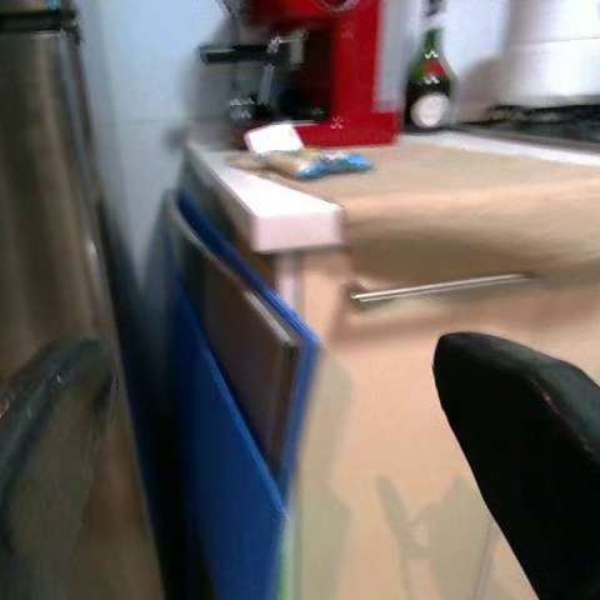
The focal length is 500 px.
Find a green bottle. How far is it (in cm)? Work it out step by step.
Location: (431, 80)
Opposite edges: (412, 64), (450, 69)
Span in the image = √((450 - 412)² + (69 - 64)²) = 38 px
Actual span ≈ 6.7 cm
Depth = focal length × actual span / span in the image = 500 × 6.7 / 38 = 88.2 cm
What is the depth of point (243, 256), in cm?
49.9
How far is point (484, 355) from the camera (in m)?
0.084
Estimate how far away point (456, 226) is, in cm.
43.9
